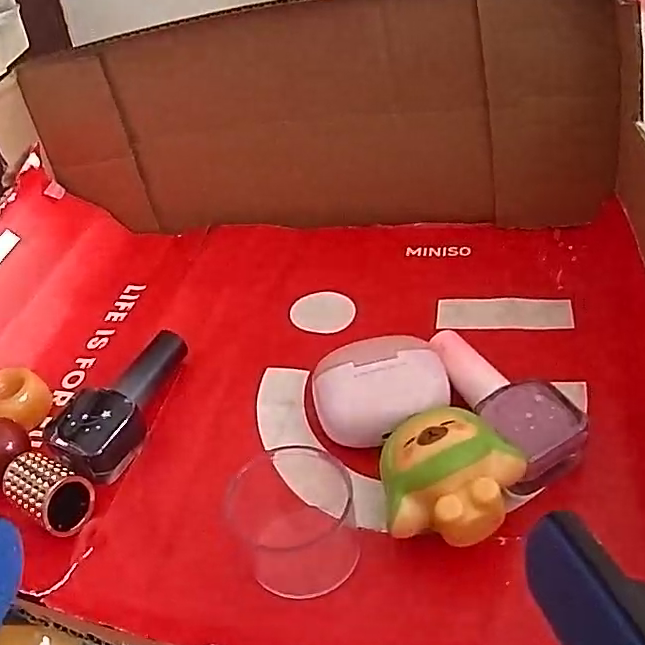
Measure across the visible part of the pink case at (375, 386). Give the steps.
Actual span ≈ 5.2 cm
Edge pixels: (317, 421), (434, 352)
Span in pixels = √((434 - 317)² + (421 - 352)²) = 136 px
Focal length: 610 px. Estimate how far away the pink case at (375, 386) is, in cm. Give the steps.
Depth = focal length × actual span / span in pixels = 610 × 5.2 / 136 = 23.3 cm
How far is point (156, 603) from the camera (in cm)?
19.3
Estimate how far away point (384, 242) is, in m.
0.335
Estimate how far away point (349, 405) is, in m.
0.221
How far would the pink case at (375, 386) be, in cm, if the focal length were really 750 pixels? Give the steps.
Depth = focal length × actual span / span in pixels = 750 × 5.2 / 136 = 28.7 cm
